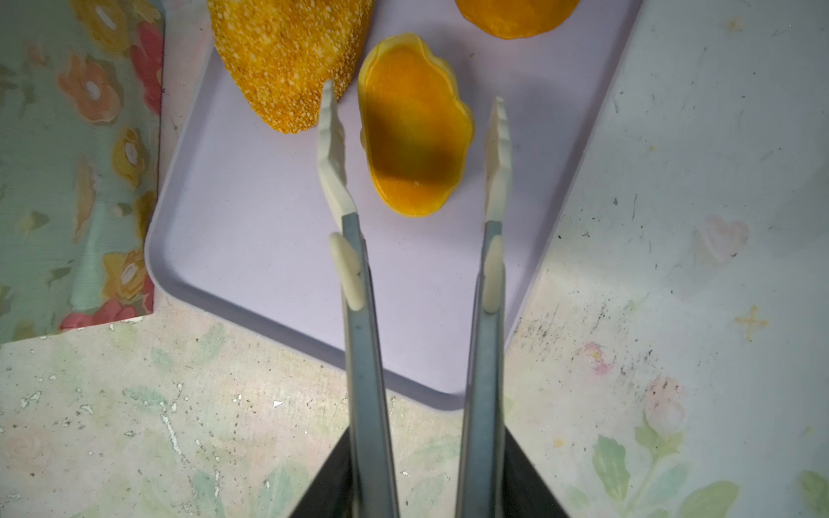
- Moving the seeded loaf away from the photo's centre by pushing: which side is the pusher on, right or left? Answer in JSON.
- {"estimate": "right"}
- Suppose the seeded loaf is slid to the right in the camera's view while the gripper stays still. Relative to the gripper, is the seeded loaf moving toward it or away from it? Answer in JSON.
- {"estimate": "toward it"}
